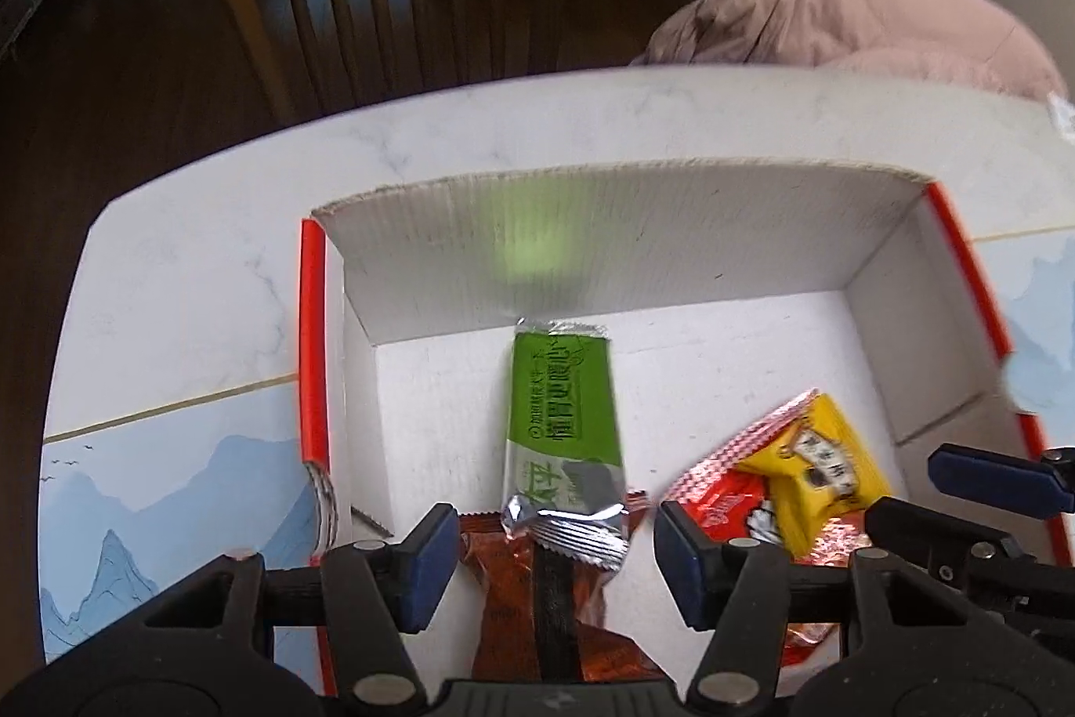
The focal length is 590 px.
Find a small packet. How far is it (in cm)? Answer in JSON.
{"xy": [562, 471], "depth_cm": 22.3}
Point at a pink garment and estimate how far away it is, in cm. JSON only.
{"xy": [805, 4], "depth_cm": 53.6}
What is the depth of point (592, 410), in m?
0.25
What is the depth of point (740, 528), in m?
0.24
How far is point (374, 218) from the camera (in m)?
0.21
